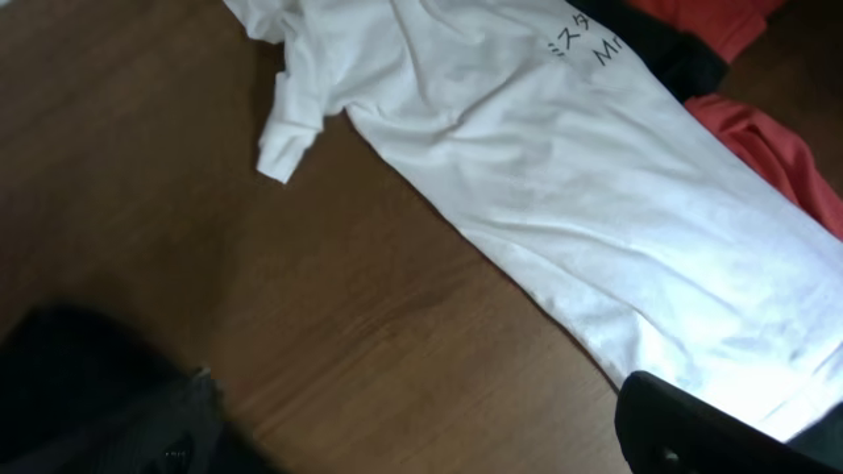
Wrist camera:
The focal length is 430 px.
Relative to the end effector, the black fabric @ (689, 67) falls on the right.
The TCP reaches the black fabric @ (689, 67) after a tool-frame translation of 20.0 cm to the right, 5.4 cm up and 26.8 cm forward.
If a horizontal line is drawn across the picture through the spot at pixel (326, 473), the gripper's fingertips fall above it.
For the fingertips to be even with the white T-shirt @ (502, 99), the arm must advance 25.0 cm.
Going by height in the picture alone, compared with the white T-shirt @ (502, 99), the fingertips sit lower.
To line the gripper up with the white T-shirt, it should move 6.0 cm to the right and 3.3 cm up.
